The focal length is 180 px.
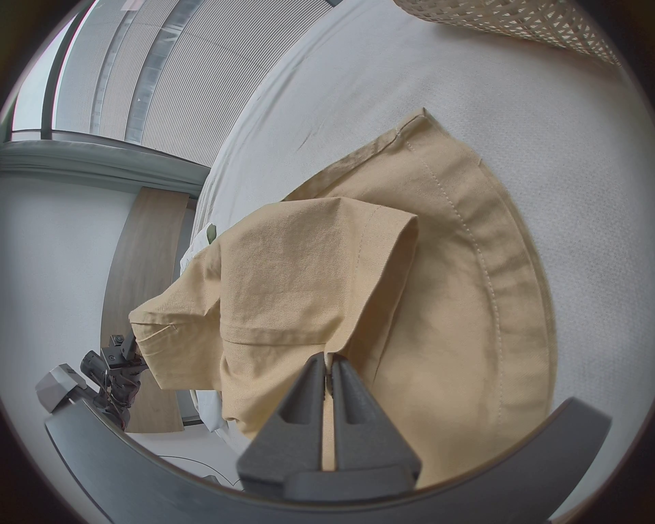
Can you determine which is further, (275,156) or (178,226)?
(178,226)

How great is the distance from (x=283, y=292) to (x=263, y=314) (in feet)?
0.058

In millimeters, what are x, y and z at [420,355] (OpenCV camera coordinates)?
(47, 47, 77)

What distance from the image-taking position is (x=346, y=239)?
99mm

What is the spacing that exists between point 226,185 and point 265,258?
479 mm

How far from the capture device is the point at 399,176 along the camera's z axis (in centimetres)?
9.6

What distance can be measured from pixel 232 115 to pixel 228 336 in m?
1.317

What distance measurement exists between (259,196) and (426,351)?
271 millimetres

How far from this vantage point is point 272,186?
21.8cm

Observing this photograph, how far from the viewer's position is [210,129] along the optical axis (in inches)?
33.17

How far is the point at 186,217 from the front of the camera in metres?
1.078

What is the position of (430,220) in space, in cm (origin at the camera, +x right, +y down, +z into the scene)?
(5.2, -2.1, 8.0)

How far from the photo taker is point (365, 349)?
0.092 m

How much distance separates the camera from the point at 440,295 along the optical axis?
2.96 inches

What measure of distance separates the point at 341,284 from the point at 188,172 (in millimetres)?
1451

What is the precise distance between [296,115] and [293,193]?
162 mm

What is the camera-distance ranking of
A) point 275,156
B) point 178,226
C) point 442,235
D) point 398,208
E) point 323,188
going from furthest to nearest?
1. point 178,226
2. point 275,156
3. point 323,188
4. point 398,208
5. point 442,235

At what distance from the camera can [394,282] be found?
3.35 inches

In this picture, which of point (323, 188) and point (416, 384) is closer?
point (416, 384)

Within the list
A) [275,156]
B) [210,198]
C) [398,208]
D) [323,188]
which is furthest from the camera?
[210,198]

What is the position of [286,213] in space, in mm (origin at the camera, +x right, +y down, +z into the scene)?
(-25, -30, 105)

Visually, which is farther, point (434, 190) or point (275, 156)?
point (275, 156)

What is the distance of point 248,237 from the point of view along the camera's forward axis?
10.9 centimetres
